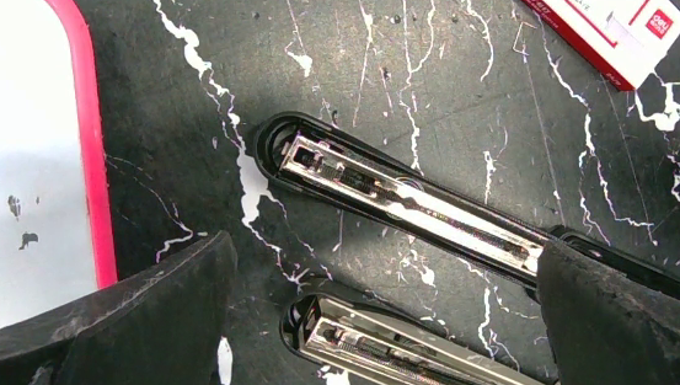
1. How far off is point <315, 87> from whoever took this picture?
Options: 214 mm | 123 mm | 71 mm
214 mm
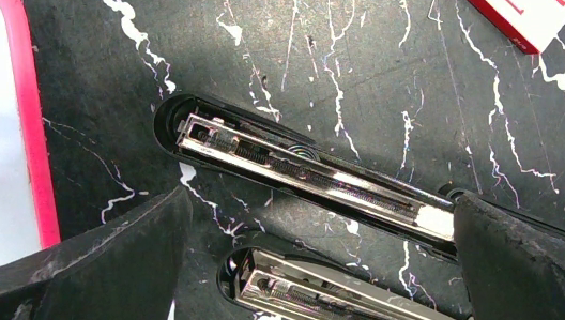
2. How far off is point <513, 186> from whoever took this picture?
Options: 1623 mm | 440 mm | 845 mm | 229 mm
229 mm
